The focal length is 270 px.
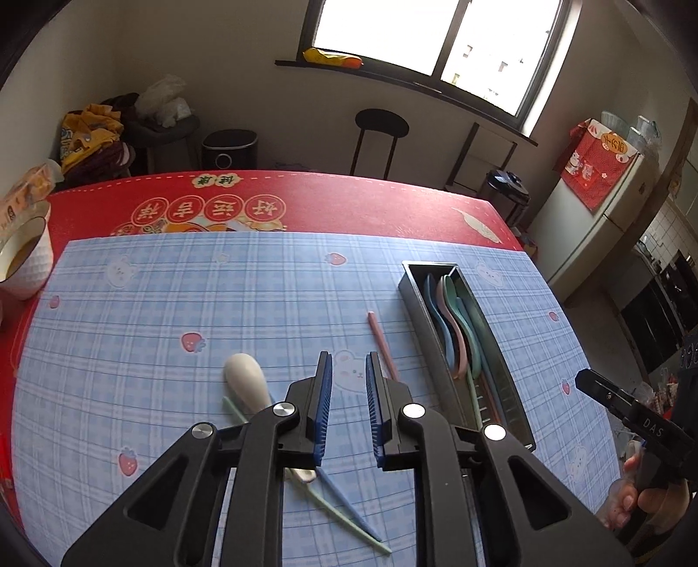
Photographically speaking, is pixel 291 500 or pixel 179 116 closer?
pixel 291 500

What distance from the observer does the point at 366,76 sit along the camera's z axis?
890mm

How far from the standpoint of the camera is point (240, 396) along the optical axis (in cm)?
23.0

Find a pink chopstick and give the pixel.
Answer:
(381, 345)

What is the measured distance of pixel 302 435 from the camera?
0.231 ft

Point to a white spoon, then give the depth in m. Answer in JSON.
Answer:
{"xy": [245, 382], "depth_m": 0.233}

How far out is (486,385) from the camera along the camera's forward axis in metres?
0.299

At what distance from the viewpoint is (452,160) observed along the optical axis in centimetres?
130.7

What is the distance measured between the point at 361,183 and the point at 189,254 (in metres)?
0.382

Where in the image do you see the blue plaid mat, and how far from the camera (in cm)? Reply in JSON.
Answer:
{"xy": [175, 314], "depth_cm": 27.1}

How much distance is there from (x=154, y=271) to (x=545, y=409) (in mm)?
596

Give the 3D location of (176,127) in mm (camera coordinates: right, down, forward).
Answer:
(-630, -600, 706)

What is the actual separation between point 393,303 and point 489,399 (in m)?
0.184

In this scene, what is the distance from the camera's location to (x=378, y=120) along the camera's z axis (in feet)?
3.329

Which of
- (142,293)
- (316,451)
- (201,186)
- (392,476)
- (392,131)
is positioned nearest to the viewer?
(316,451)

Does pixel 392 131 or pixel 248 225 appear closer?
pixel 248 225

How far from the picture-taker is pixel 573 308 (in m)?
1.755

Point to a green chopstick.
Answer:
[347, 521]

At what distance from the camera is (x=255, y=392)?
0.230 m

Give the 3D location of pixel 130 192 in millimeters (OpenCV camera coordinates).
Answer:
(-440, -199, 388)

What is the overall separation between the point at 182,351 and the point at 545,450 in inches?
19.12

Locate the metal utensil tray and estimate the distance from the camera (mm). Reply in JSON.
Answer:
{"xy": [506, 380], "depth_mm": 272}

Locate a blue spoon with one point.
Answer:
(439,319)
